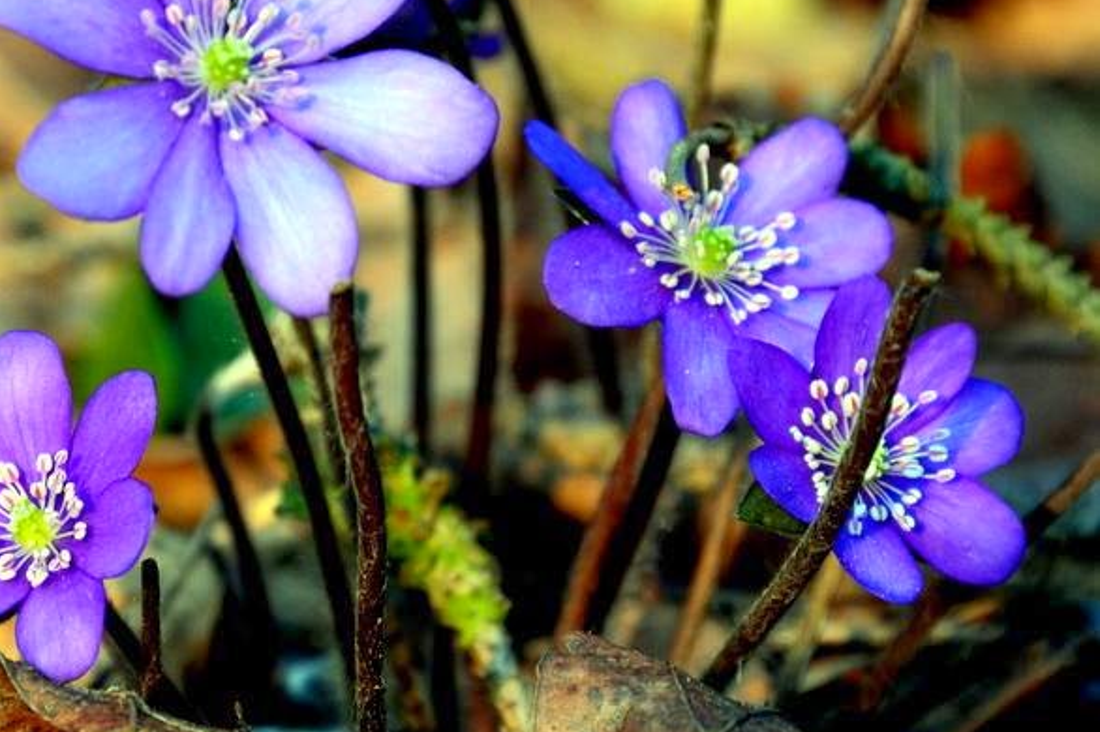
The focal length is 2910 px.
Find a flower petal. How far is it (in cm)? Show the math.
Location: (395, 117)
Opposite edges: (276, 107), (494, 134)
Size in pixels = √((494 − 276)² + (134 − 107)²) = 220 px
Actual size ≈ 1.2 cm
Depth = focal length × actual size / size in pixels = 2910 × 1.2 / 220 = 15.9 cm
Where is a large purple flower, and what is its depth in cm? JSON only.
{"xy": [228, 66], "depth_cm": 16.2}
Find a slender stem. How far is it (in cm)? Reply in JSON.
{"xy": [365, 537], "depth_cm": 15.4}
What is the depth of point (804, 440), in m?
0.160
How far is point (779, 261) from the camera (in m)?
0.171
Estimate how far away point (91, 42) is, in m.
0.160
